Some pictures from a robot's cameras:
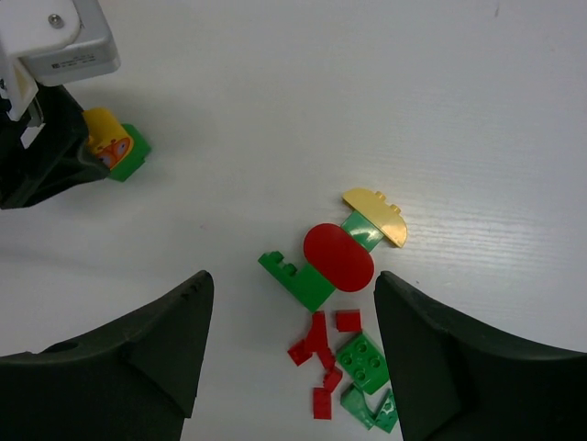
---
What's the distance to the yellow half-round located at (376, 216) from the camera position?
28.7 cm.

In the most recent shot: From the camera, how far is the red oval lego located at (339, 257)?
28.9 cm.

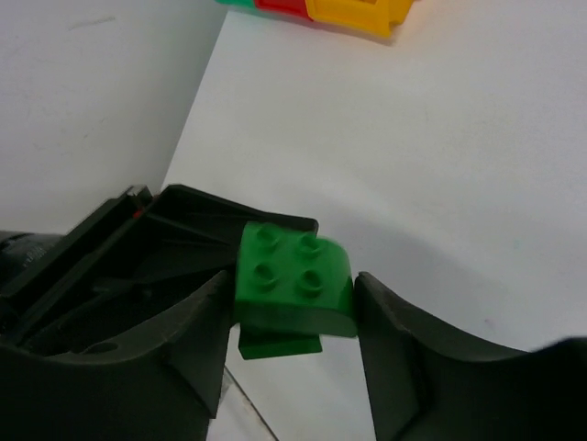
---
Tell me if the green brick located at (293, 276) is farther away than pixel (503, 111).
Nope.

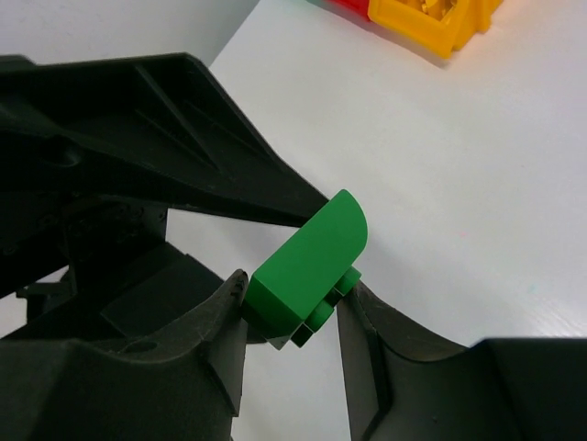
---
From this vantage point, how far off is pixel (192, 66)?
13.3 cm.

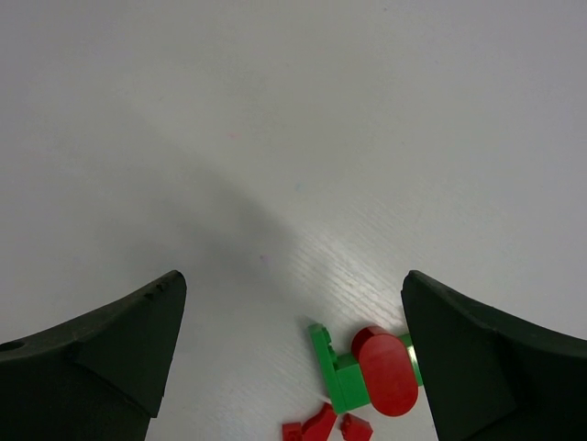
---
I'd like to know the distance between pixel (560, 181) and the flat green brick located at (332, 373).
26.5 cm.

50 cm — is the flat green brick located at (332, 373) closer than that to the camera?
Yep.

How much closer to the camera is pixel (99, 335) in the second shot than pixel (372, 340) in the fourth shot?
14.1 cm.

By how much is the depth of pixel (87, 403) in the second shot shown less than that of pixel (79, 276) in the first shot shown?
30.3 cm.

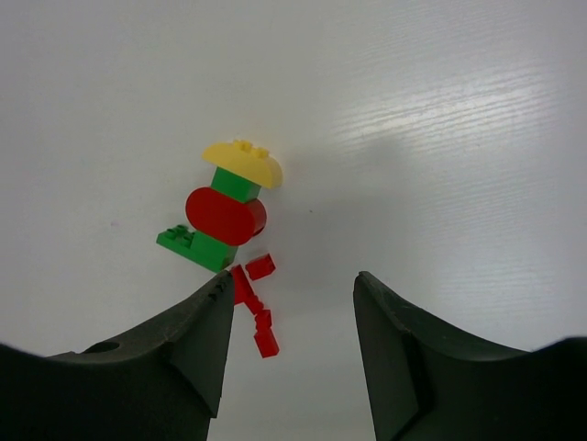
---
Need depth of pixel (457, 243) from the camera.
28.7 cm.

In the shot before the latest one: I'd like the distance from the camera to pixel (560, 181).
32.2 cm.

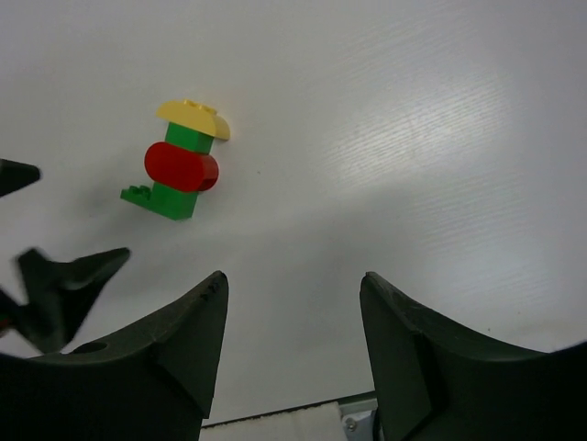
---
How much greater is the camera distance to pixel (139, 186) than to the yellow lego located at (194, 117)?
5.7 cm.

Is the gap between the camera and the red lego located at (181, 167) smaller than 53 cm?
Yep.

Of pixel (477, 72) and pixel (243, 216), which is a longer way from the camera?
Pixel (243, 216).

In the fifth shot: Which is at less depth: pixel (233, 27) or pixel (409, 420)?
Pixel (409, 420).

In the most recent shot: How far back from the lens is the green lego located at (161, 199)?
33.0 cm.

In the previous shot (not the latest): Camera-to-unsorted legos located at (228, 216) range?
29.2 cm.

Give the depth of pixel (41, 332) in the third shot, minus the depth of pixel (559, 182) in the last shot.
-14.6 cm.

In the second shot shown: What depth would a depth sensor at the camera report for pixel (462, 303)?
31.0 cm.

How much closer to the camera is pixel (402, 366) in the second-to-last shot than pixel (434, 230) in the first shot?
22.7 cm.

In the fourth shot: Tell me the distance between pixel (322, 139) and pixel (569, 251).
24.1 cm.

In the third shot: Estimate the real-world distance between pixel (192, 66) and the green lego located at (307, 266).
8.7 cm.

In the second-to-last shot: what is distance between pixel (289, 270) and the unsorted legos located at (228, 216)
7.5 cm.

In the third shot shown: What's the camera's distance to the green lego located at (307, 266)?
10.5 cm.

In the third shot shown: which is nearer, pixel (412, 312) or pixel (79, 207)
Pixel (79, 207).

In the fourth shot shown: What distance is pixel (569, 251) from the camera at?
31.7 cm.

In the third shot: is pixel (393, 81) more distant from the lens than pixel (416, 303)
Yep.

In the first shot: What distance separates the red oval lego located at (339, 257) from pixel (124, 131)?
20.7 cm.

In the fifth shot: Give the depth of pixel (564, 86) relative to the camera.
24.9 cm.

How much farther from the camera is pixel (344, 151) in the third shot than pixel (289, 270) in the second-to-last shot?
10.2 cm.

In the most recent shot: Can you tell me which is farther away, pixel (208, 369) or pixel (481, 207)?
Pixel (481, 207).

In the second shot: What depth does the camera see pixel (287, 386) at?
42.4 cm.

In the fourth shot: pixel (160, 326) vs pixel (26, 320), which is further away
Pixel (26, 320).

